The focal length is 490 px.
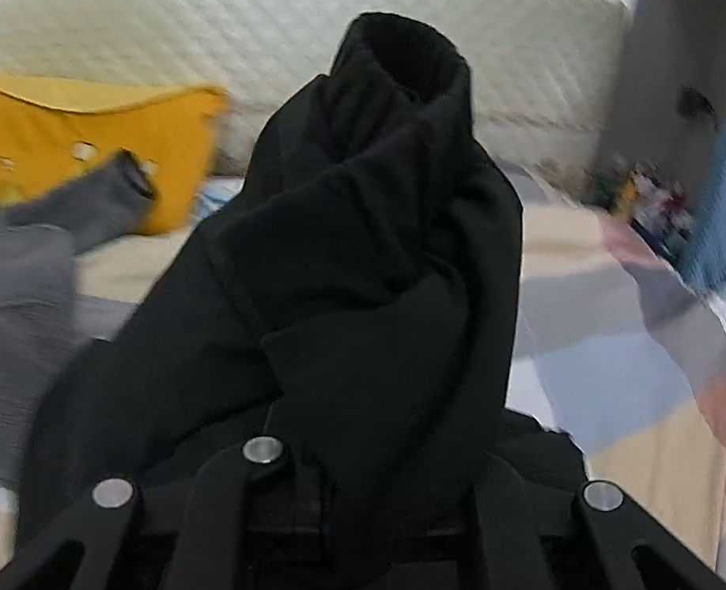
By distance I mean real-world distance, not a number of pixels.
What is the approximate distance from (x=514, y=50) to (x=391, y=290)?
106.7 cm

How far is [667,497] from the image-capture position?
0.464 meters

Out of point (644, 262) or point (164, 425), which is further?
point (644, 262)

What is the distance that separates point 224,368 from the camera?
10.8 cm

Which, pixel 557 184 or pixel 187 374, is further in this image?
pixel 557 184

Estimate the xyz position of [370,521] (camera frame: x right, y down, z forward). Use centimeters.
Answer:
(0.1, 4.0, 7.9)

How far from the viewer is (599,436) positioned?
0.540 m

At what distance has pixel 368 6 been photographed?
0.865 metres

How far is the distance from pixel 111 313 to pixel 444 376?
601 mm

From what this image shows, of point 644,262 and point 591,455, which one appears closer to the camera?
point 591,455

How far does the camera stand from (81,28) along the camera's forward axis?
76.4 centimetres

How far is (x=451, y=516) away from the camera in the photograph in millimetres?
77

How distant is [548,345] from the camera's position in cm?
63.3

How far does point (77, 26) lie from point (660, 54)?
143.5cm

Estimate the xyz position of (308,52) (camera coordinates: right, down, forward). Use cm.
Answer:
(-11.0, -49.1, 90.1)

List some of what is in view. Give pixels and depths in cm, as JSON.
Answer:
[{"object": "yellow pillow", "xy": [60, 141], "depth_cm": 77.2}]

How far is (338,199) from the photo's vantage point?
0.307 ft

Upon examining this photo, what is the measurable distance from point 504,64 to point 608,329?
2.122 feet
